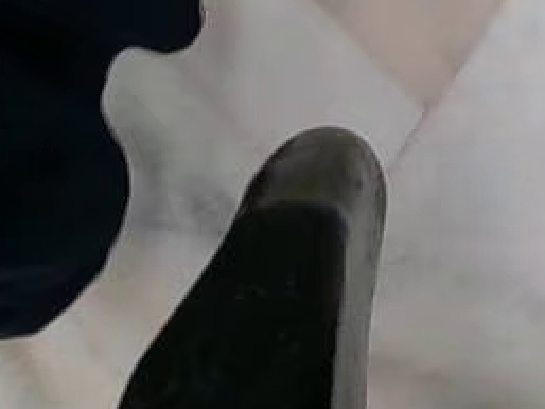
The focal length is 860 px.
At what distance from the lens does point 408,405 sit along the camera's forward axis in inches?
25.29

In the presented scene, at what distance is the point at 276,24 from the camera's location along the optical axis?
27.74 inches

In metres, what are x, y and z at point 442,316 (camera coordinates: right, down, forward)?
(0.128, 0.085, 0.640)

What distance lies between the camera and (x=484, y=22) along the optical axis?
0.649 metres

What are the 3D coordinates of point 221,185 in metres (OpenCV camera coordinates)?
(-0.040, -0.016, 0.707)

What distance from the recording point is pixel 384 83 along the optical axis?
670mm

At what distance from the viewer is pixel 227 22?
2.360ft

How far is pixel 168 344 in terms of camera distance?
0.210 feet

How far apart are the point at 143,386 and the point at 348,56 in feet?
2.091

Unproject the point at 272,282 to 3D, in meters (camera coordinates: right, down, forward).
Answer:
(0.000, 0.006, 0.065)

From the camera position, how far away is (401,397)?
2.114ft

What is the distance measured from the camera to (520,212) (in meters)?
0.628

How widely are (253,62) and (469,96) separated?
18.1 cm

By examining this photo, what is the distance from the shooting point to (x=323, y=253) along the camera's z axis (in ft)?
0.223
